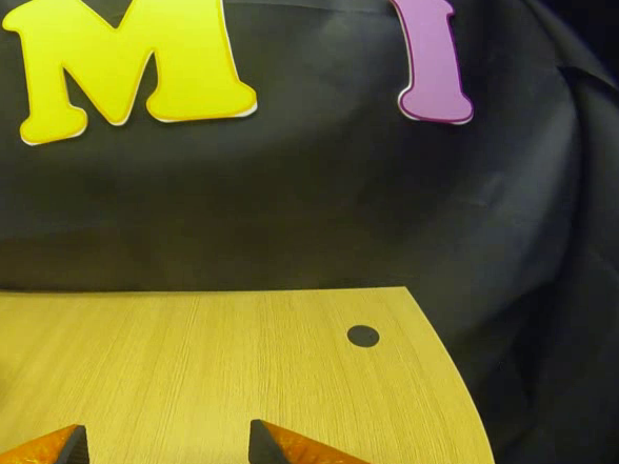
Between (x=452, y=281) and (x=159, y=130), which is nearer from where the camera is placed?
(x=159, y=130)

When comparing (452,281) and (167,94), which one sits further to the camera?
(452,281)

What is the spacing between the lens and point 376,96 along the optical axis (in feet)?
1.48

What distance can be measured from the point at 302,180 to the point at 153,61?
277 mm

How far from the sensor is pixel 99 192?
16.66 inches

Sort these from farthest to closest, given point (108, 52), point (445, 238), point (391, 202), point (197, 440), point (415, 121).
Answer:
point (445, 238), point (391, 202), point (415, 121), point (108, 52), point (197, 440)

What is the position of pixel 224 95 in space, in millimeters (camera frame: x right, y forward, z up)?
(-93, 407, 208)

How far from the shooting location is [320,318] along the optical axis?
55.3cm

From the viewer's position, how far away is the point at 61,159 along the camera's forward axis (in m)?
0.39

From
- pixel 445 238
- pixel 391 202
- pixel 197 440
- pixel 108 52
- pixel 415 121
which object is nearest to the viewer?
pixel 197 440

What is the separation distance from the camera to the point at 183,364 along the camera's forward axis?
16.10 inches

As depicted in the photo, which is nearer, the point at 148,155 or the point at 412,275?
the point at 148,155

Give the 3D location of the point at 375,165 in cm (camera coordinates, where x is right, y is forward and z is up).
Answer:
(10.5, 49.7, 11.1)

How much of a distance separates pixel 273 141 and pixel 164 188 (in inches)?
6.79

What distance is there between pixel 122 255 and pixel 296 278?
30.3cm

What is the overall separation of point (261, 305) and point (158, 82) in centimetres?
43.0

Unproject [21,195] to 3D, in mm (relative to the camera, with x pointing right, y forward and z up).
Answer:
(-442, 389, 89)

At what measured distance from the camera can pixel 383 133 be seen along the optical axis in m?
0.48

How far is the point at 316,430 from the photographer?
1.129 ft

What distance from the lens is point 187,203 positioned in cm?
46.4

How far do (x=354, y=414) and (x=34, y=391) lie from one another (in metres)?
0.44

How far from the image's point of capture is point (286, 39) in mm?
396

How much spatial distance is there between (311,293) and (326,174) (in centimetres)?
25.3
